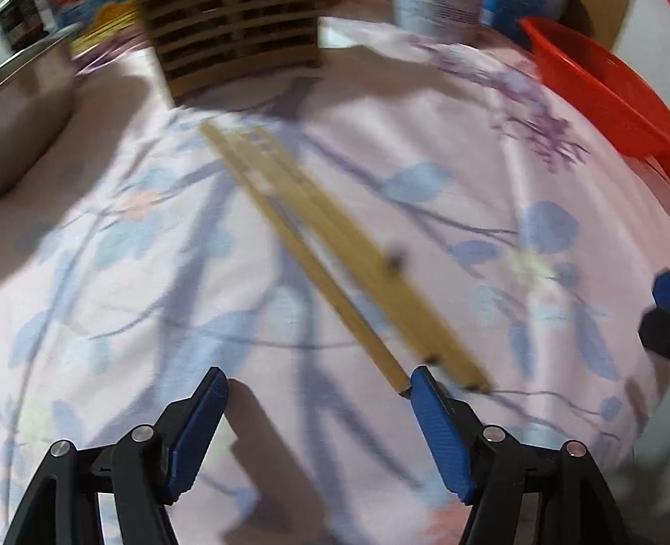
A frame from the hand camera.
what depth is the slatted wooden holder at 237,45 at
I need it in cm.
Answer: 18.9 centimetres
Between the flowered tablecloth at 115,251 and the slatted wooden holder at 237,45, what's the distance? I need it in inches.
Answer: 7.1 inches
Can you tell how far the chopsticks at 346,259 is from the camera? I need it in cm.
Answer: 14.3 centimetres
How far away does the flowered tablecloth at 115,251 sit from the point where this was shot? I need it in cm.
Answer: 14.3 centimetres
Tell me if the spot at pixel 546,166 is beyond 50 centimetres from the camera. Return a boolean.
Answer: False
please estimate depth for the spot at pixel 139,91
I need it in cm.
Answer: 23.0 centimetres
